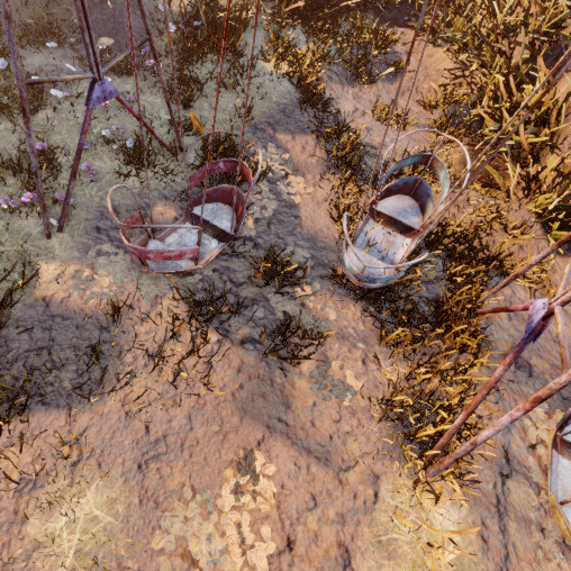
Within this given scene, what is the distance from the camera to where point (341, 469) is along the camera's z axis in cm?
422

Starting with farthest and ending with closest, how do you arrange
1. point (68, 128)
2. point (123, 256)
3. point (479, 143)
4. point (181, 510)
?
point (479, 143), point (68, 128), point (123, 256), point (181, 510)

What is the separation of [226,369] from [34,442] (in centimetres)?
225

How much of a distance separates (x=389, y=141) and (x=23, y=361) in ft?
28.0

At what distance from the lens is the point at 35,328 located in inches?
174

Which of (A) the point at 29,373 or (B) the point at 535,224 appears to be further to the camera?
(B) the point at 535,224

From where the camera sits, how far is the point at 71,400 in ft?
13.3

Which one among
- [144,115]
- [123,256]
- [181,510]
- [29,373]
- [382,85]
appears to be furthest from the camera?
[382,85]

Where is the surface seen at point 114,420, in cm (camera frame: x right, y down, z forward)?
(-200, 158, 406)

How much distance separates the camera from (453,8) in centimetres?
1156

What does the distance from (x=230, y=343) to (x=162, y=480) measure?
185 cm

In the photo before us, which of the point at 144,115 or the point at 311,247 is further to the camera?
the point at 144,115

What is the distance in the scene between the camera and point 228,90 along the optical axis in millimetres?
8232

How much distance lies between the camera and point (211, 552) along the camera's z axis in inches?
142

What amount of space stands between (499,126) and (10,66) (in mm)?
10909

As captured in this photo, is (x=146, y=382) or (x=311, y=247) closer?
(x=146, y=382)

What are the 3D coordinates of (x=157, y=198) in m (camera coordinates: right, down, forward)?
(-2.27, -1.54, 6.28)

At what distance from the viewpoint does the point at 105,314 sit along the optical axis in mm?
4532

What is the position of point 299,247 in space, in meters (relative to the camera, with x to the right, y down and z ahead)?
(0.23, -0.65, 6.31)

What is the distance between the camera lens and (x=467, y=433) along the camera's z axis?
451 centimetres

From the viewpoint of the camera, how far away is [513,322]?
19.6 feet

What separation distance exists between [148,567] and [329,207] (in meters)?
6.05

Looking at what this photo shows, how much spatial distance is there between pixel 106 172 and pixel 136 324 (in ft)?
10.5
